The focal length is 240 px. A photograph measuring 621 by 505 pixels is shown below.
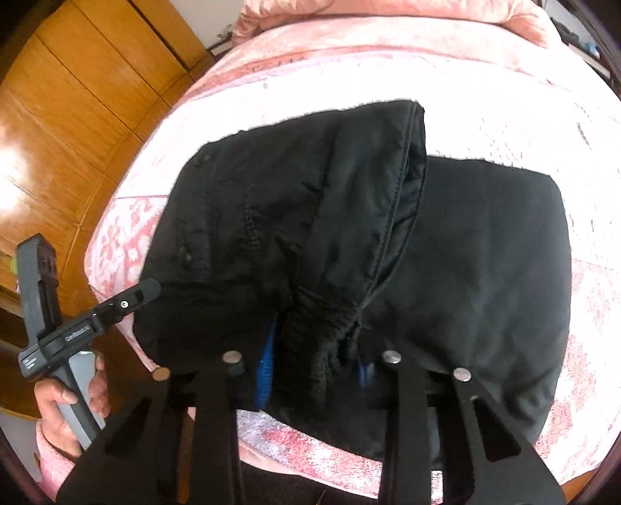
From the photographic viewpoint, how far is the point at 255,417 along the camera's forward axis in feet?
0.514

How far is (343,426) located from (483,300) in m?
0.105

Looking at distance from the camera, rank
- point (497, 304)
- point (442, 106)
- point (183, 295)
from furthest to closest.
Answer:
point (442, 106) > point (183, 295) > point (497, 304)

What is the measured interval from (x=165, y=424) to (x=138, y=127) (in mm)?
1994

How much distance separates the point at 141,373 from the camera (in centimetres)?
24.2

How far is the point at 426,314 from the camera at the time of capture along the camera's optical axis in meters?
0.114

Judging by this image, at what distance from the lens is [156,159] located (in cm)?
44.3

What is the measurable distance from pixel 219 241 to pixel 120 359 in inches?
12.96

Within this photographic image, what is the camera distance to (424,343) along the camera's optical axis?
11.3 centimetres

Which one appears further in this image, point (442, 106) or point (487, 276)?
point (442, 106)

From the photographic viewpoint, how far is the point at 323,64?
34.7 cm

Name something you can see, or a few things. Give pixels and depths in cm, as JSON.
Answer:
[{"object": "pants", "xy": [465, 253], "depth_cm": 11.3}]

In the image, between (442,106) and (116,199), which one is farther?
(116,199)

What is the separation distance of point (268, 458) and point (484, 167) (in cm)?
25.9

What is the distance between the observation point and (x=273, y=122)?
0.314 meters

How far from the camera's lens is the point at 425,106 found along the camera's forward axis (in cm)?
23.3

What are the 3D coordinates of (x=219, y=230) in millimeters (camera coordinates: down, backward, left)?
(-17, -154, 63)

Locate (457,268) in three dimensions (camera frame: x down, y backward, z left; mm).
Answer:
(7, -113, -79)
